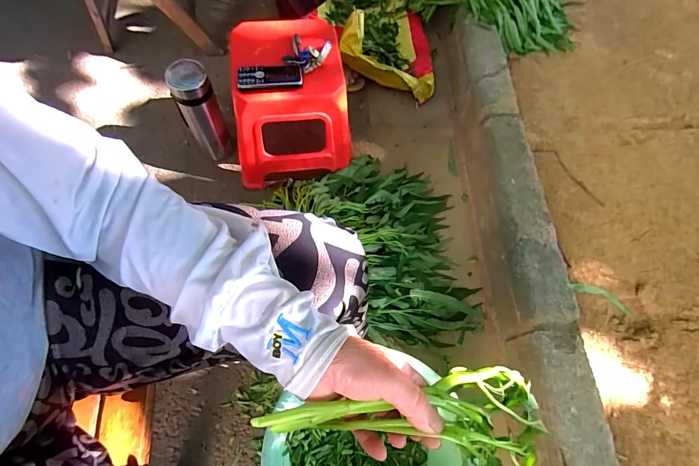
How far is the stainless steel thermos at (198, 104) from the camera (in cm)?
80.4
